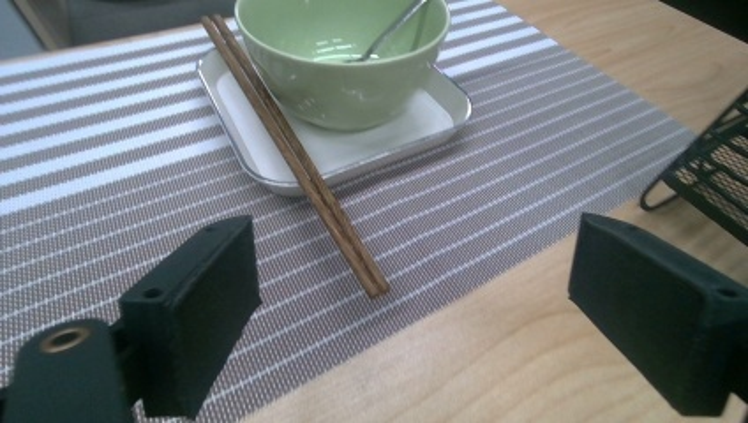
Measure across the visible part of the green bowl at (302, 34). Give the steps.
Actual size: about 9.6 cm
Edges: (254, 65), (431, 65)
Apparent size = 431 - 254 = 177 px
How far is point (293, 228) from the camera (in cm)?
20.5
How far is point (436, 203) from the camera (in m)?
0.222
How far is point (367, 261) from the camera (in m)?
0.173
